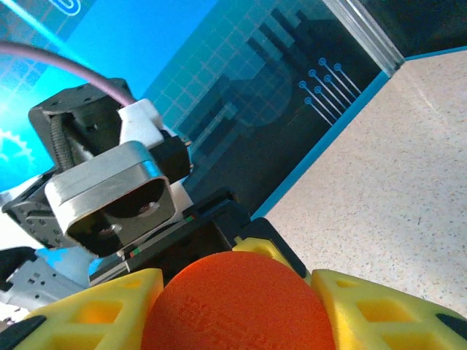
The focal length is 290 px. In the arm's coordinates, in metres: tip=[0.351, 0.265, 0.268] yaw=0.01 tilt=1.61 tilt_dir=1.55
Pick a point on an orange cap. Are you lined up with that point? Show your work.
Orange cap: at (241, 300)
Spot straight below the gripper: below the picture
Error right in the picture ≈ 0.008 m
Error up in the picture ≈ -0.016 m (measured parallel to the ground, though from here the point appears above the landing spot)
Picture right, in the arm's axes = (cos(yaw), sin(yaw)) = (cos(0.01), sin(0.01)) = (1.000, 0.010)
Picture up, in the arm's axes = (-sin(yaw), cos(yaw)) = (-0.010, 1.000)
Move = error right × picture right + error up × picture up = 0.008 × (1.000, 0.010) + (-0.016) × (-0.010, 1.000) = (0.008, -0.016) m
Goal = tip + move = (0.351, 0.265) + (0.008, -0.016) = (0.359, 0.249) m
Length of the move = √(0.008² + (-0.016)²) = 0.018 m
Lined up (within 0.02 m)? 0.018 < 0.02, so yes
